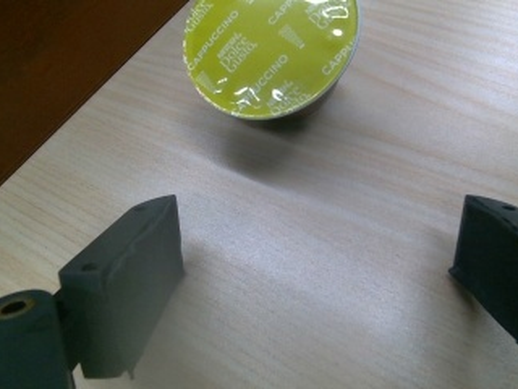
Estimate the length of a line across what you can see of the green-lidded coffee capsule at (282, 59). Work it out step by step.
Actual size ≈ 4.8 cm
Endpoints: (185, 59), (350, 59)
Size in pixels = 350 − 185 = 165 px
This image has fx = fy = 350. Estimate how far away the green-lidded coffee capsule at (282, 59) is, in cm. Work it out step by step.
Depth = focal length × actual size ÷ size in pixels = 350 × 4.8 ÷ 165 = 10.2 cm
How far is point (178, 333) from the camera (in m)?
0.094
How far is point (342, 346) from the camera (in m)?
0.092
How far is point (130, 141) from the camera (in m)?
0.124
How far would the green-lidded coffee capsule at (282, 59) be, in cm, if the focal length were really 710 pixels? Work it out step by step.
Depth = focal length × actual size ÷ size in pixels = 710 × 4.8 ÷ 165 = 20.7 cm
